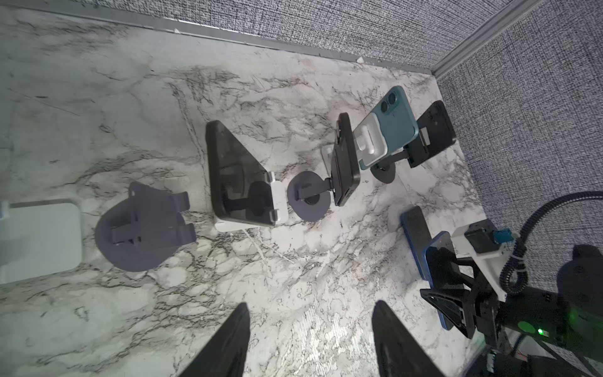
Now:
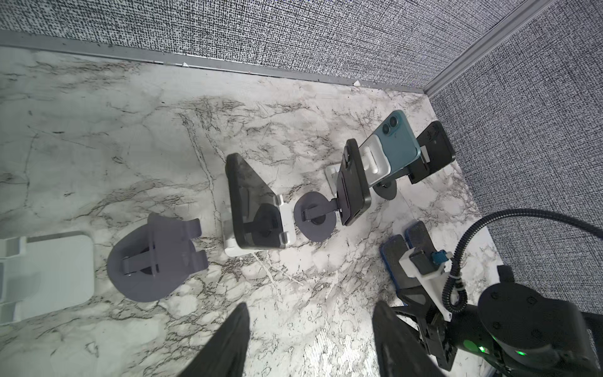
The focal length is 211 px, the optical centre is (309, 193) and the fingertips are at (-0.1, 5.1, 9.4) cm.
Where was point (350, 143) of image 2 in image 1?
[341, 117]
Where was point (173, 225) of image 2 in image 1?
[160, 197]
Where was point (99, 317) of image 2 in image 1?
[87, 283]
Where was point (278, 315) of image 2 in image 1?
[268, 290]
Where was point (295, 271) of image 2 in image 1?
[286, 249]
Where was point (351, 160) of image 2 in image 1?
[342, 136]
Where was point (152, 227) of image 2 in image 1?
[136, 198]
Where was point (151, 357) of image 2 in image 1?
[140, 324]
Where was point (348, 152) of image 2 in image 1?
[340, 127]
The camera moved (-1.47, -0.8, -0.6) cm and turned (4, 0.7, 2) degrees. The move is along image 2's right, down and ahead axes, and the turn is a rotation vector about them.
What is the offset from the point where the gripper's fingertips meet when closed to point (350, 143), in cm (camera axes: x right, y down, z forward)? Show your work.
Same point in image 1: (341, 117)
Lens distortion: small, but non-square pixels can throw off triangulation
Depth ≈ 21.5 cm
Right of the camera ≈ 4.1 cm
Down from the camera ≈ -4.8 cm
Offset = (right, down, depth) - fingertips = (4.1, -4.8, 21.5) - (-0.1, 5.1, 9.4) = (4.2, -9.9, 12.1) cm
If I closed now, would that point be between the fingertips? no
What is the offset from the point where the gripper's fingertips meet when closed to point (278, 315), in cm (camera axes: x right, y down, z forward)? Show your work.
Same point in image 1: (268, 290)
Lens distortion: small, but non-square pixels can throw off triangulation
Depth ≈ 30.3 cm
Right of the camera ≈ -4.5 cm
Down from the camera ≈ 16.3 cm
Offset = (right, down, depth) - fingertips = (-4.5, 16.3, 30.3) - (-0.1, 5.1, 9.4) = (-4.4, 11.2, 20.9) cm
If I closed now, would that point be between the fingertips? no
